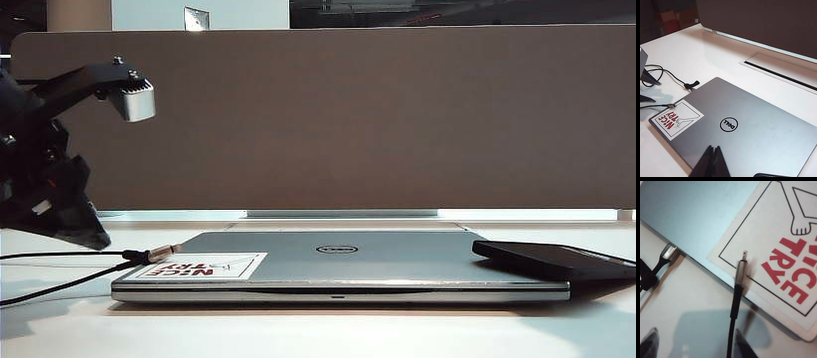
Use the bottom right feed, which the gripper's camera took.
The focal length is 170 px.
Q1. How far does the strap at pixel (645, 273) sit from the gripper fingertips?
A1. 117 millimetres, roughly.

